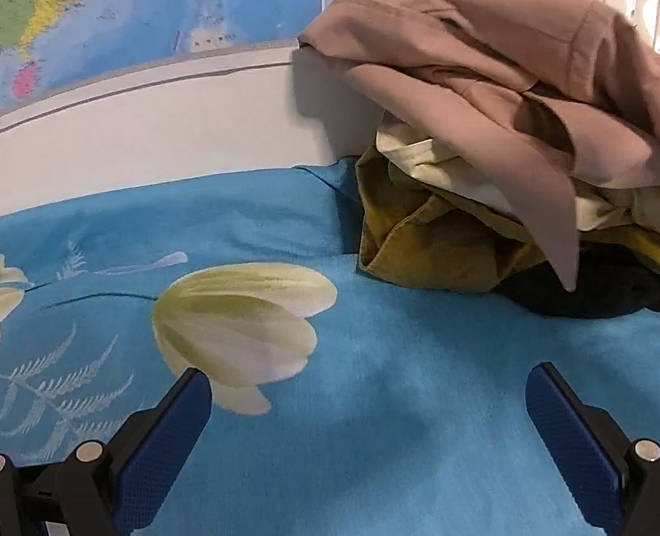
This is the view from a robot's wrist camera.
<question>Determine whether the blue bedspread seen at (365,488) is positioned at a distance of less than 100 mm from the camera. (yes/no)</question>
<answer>no</answer>
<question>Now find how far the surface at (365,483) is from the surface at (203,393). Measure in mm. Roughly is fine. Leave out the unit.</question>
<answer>110</answer>
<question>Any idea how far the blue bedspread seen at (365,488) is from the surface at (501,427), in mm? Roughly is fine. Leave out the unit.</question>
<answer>80</answer>
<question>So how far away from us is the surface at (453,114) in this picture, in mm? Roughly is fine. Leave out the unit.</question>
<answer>191</answer>
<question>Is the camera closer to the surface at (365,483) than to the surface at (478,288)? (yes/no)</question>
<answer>yes</answer>
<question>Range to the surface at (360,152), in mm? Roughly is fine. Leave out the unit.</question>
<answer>312</answer>
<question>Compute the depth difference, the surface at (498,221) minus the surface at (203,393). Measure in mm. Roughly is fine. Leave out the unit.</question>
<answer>115</answer>
